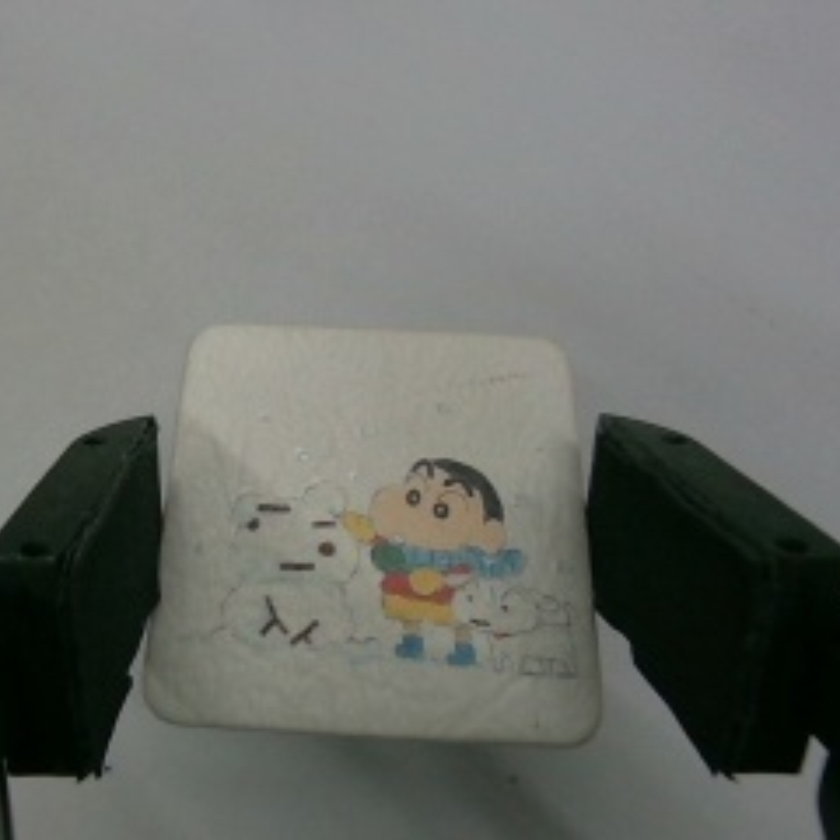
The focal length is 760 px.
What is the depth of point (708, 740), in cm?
7.3
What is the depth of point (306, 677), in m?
0.084
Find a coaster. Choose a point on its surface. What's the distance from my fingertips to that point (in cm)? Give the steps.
Where the fingertips would meet: at (369, 478), depth ≈ 11.2 cm
Coaster: at (376, 610), depth ≈ 8.6 cm
Forward = object depth − fingertip depth = 8.6 − 11.2 = -2.6 cm
Right of the fingertips ≈ -0.1 cm
Down from the fingertips ≈ 1.3 cm
Distance = √(forward² + right² + down²) = √((-2.6)² + (-0.1)² + 1.3²) = 2.9 cm
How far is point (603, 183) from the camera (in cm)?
19.7
